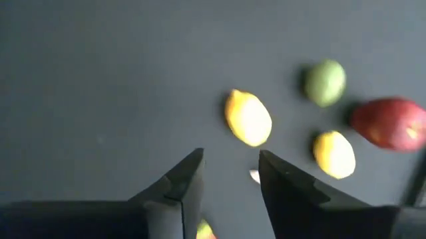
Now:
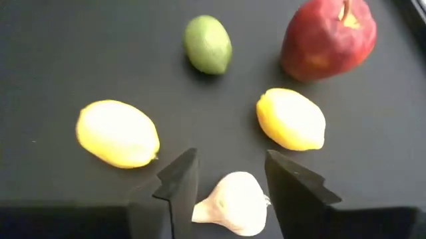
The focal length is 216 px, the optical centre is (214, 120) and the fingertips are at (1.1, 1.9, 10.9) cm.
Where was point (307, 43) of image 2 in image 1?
[379, 123]
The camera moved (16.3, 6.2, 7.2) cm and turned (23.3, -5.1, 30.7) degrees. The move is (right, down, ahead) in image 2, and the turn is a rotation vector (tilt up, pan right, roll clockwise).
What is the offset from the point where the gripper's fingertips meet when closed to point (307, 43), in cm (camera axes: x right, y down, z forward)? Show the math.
Same point in image 1: (379, 123)
Lens distortion: small
With the camera's turn undone = (379, 123) rotated by (-23.3, 5.1, -30.7) degrees = (412, 114)
Shift in x = 412 - 307 = 105 px
Pixels from centre = 412 - 214 = 198 px
Depth = (focal length * move right - pixels from centre * move ahead) / shift = (216 * 16.3 - 198 * 7.2) / 105 = (3520.8 - 1425.6) / 105 = 2095.2 / 105 = 20.0 cm
Right of the camera: about 8.7 cm
Down from the camera: about -7.2 cm
From the fingertips = (right, down, depth) - fingertips = (8.7, -7.2, 20.0) - (1.1, 1.9, 10.9) = (7.6, -9.1, 9.1) cm
Would closing now pinch that exact spot? no
